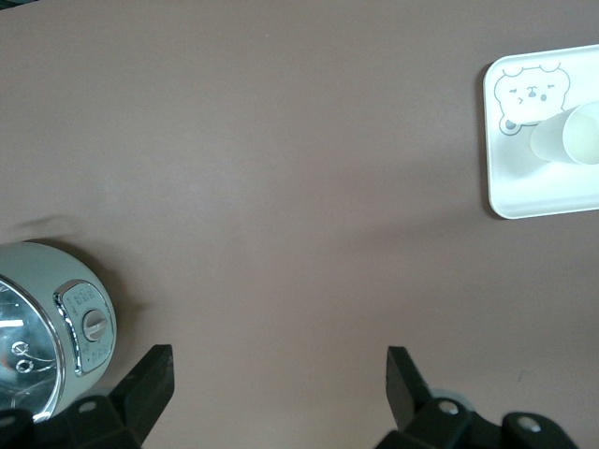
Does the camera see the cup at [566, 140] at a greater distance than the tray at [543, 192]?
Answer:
no
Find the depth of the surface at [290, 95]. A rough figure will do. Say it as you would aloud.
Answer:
fifty-one centimetres
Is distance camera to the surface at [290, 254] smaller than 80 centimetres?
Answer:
yes
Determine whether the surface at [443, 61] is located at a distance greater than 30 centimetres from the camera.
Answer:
yes
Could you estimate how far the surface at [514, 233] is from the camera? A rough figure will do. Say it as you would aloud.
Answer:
fifty-three centimetres
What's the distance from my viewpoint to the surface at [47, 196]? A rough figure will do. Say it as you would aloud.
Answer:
fifty-three centimetres
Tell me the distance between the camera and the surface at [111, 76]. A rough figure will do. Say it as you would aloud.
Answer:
fifty-one centimetres
